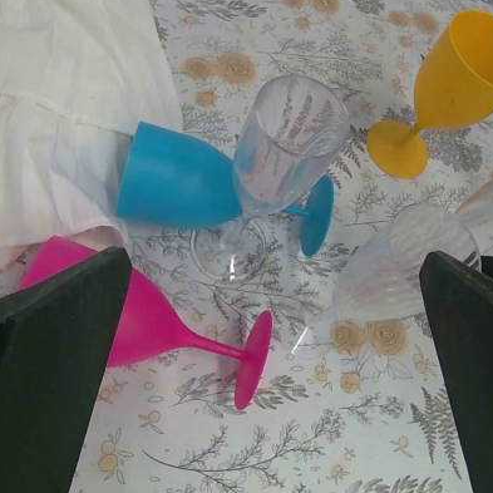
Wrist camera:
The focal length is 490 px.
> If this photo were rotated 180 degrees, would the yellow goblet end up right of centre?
no
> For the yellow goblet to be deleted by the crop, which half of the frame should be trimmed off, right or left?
right
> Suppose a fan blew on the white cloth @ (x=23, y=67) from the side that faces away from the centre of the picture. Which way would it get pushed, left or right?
right
